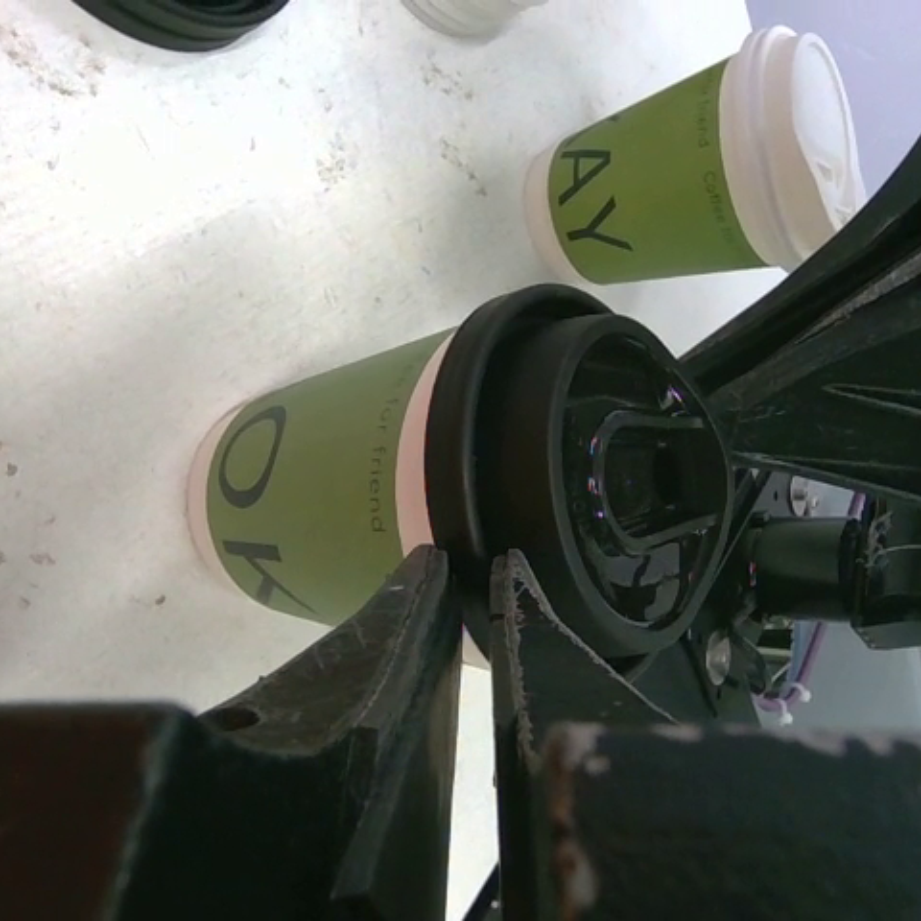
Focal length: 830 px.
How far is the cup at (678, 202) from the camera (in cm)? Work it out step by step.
Real span ≈ 13.0 cm
Edges: (557, 270), (848, 107)
Span in pixels = √((848 - 557)² + (270 - 107)²) = 334 px
Distance from the camera = focal length · real span / span in pixels = 830 · 13.0 / 334 = 32.3 cm
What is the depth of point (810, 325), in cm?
21.2
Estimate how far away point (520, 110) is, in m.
0.36
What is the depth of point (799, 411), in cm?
20.4
